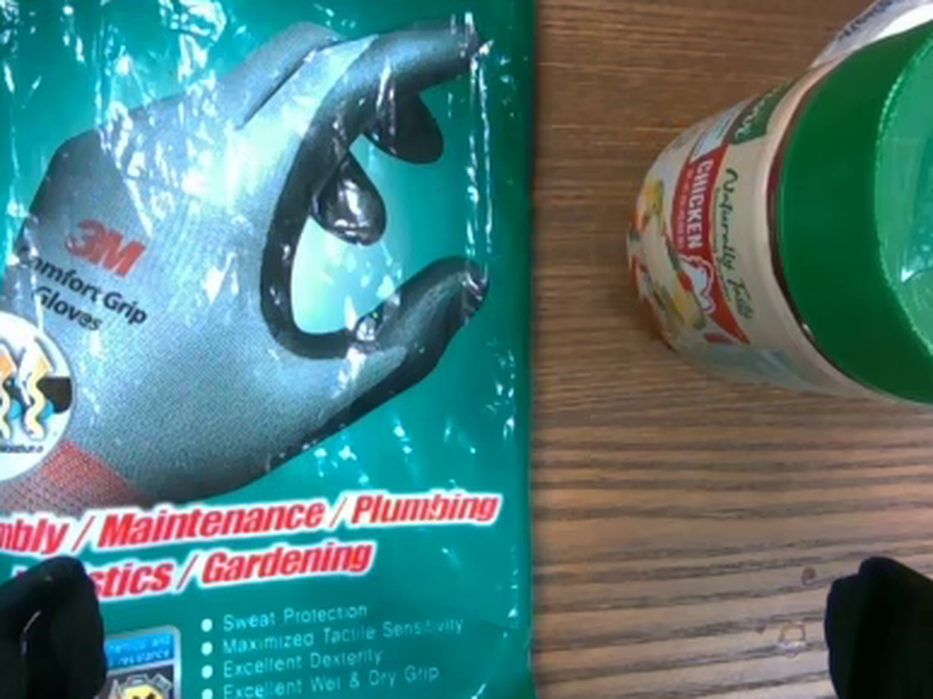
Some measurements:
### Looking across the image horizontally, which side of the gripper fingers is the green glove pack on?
Left

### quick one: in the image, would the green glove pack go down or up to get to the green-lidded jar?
Down

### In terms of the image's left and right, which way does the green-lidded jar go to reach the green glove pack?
Left

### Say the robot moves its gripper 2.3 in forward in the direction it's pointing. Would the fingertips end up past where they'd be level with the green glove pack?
No

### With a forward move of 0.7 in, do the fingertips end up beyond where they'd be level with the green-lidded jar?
No

